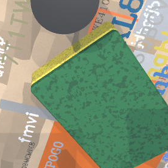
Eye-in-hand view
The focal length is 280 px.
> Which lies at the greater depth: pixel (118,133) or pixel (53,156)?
pixel (53,156)
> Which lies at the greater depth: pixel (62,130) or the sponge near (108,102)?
pixel (62,130)
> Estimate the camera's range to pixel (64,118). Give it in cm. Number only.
20.1
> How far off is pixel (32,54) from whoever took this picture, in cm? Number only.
20.1
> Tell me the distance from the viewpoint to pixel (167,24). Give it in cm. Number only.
20.4
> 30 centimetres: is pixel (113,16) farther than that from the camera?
nope
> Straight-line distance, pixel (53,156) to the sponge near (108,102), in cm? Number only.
8.5
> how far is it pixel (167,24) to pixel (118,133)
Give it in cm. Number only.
8.5
